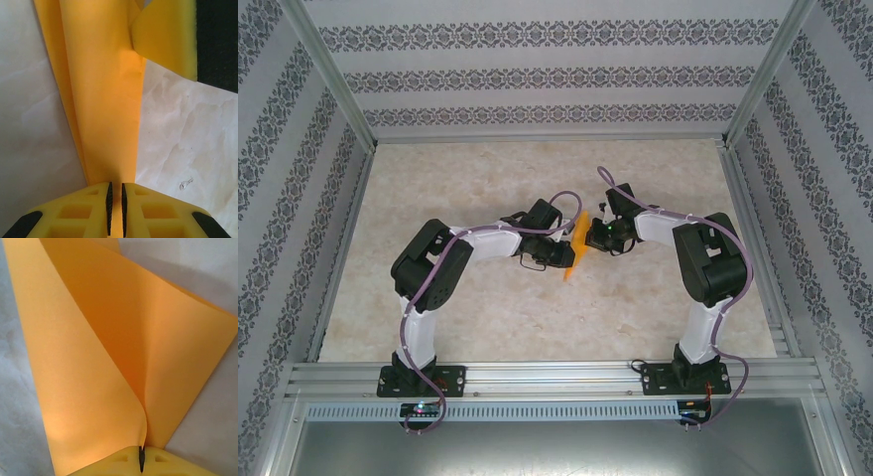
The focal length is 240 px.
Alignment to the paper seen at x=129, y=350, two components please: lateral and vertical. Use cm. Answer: left: 0.5 centimetres and up: 4.3 centimetres
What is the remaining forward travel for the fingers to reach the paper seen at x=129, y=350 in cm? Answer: 0.8 centimetres
